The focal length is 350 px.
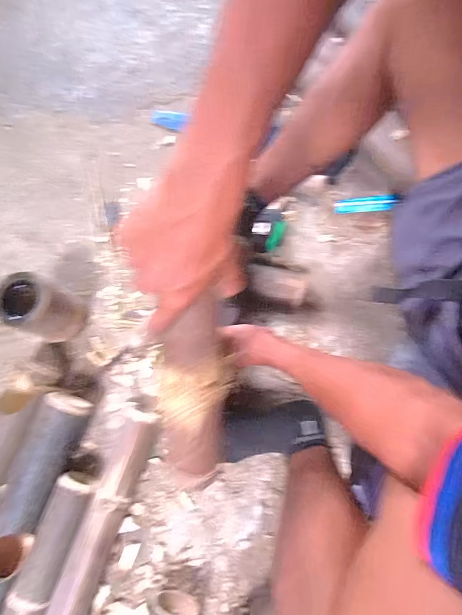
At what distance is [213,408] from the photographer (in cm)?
38.1

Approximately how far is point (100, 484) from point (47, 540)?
123 millimetres

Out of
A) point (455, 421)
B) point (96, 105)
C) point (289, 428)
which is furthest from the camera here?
point (96, 105)

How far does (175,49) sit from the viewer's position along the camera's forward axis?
2.964 ft

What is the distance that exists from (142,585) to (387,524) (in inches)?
18.13

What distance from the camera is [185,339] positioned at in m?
0.344

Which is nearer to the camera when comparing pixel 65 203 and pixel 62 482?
pixel 62 482

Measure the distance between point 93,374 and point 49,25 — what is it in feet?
3.094

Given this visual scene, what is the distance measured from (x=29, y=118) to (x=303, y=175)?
0.742 m

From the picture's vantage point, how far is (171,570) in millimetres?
566

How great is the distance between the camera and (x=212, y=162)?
227 mm

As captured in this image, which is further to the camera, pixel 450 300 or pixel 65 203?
pixel 65 203

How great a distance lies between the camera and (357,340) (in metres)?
0.647

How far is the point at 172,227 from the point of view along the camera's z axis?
25.2 centimetres

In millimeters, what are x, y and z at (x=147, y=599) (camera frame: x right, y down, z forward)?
(-131, 459, 547)

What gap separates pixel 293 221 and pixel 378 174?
0.678 ft

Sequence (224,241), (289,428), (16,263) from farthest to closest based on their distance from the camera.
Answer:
1. (16,263)
2. (289,428)
3. (224,241)

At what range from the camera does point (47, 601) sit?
0.521m

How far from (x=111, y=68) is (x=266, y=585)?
117.1 centimetres

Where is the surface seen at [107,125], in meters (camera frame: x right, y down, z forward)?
(-0.300, -0.443, 0.862)

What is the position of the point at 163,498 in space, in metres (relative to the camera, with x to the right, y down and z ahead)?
(-0.116, 0.328, 0.599)

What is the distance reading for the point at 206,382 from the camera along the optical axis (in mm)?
366

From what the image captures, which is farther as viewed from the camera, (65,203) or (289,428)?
(65,203)
